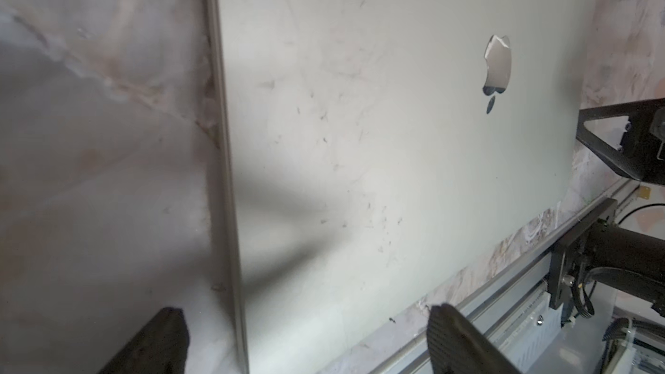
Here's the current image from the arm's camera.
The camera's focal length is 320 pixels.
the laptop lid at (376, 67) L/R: right
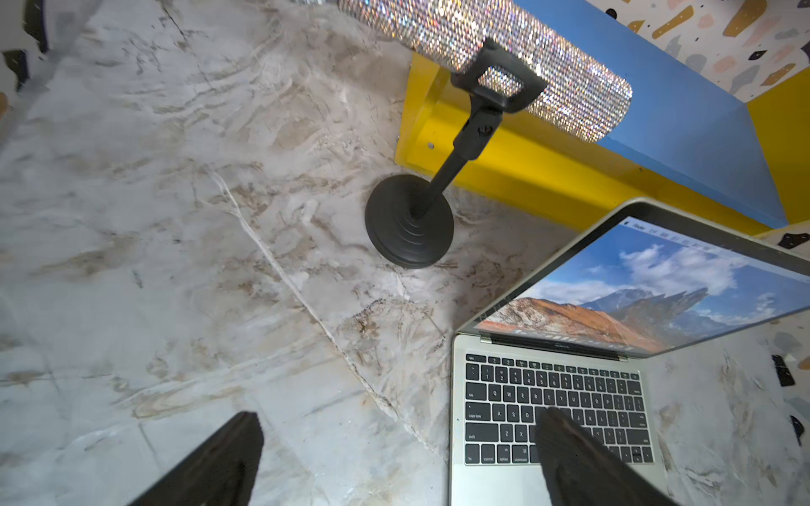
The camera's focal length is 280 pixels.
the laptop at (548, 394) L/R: right
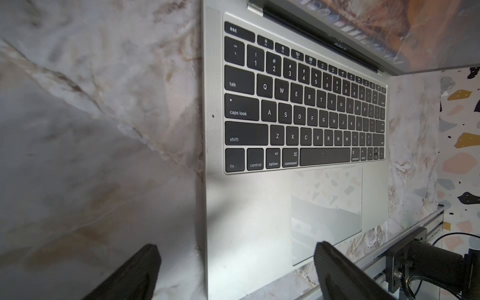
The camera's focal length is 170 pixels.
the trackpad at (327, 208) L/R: right
